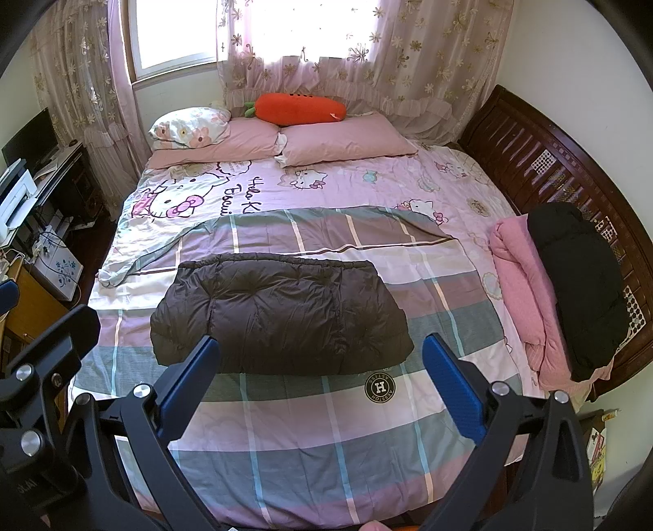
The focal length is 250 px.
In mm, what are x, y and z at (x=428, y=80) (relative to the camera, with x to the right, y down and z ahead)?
(628, -1115, 1079)

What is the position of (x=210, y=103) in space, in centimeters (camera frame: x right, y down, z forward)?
(-65.1, -95.3, 111.6)

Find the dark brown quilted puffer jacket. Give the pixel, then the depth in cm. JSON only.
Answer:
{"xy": [278, 311], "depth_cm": 52.8}

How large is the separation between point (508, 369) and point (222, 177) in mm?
1342

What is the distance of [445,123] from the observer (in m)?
1.305

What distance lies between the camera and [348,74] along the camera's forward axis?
1.069 metres

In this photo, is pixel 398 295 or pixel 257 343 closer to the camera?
pixel 257 343

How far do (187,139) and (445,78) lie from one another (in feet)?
4.874

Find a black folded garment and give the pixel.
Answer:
(580, 286)

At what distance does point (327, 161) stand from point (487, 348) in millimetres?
1022

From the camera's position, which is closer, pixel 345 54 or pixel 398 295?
pixel 398 295

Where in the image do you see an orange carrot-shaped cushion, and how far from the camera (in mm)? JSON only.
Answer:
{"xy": [302, 108], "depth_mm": 1129}

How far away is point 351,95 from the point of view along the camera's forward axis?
46.65 inches

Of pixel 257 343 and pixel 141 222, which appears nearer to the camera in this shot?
pixel 257 343

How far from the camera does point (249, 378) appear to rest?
0.569 m

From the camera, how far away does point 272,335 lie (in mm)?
506

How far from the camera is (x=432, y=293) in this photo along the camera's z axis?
2.450 ft

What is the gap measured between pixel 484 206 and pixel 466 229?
289 millimetres

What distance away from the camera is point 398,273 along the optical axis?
2.571 ft

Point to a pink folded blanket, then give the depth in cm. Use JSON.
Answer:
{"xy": [518, 294], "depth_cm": 69.2}

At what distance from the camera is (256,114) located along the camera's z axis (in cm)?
113.2
